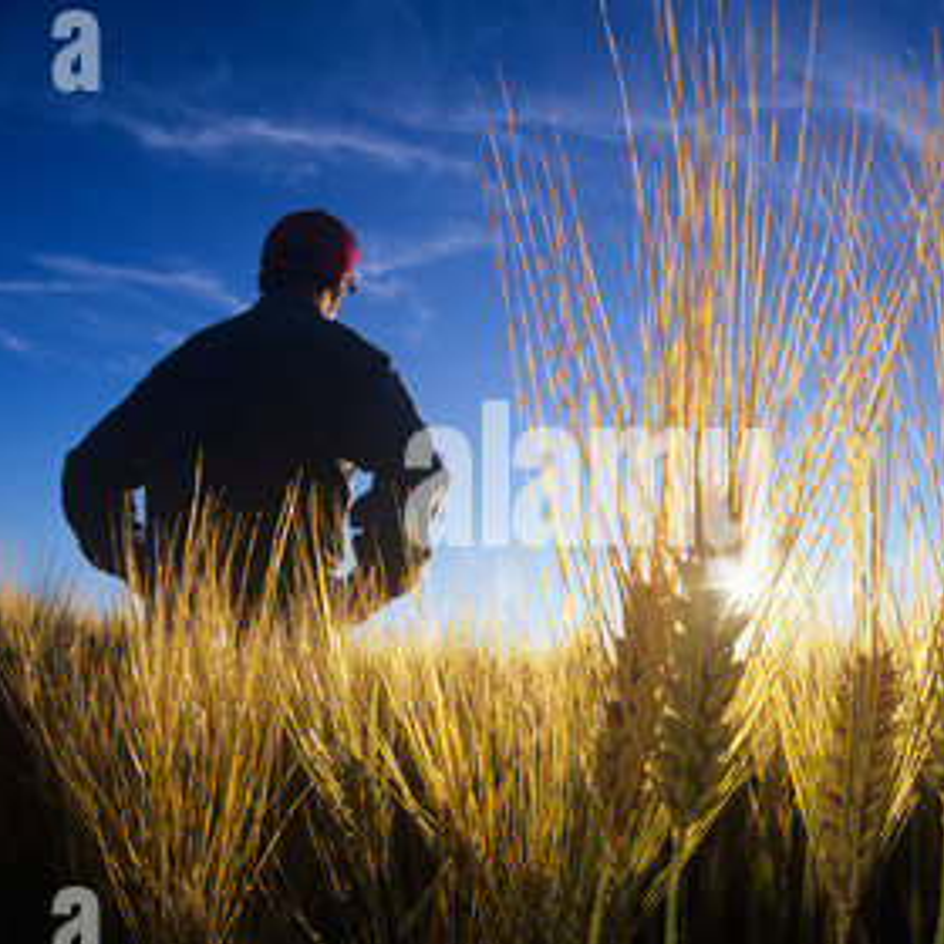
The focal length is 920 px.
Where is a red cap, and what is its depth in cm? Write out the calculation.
Pixel: (311, 244)
Endpoints: (268, 241), (355, 251)
Span in pixels = √((355 - 268)² + (251 - 241)²) = 88 px
Physical span ≈ 19.0 cm
Distance from the camera = focal length · physical span / span in pixels = 920 · 19.0 / 88 = 198.6 cm
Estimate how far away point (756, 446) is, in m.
0.717
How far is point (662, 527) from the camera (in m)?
0.724
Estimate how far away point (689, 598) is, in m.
0.712
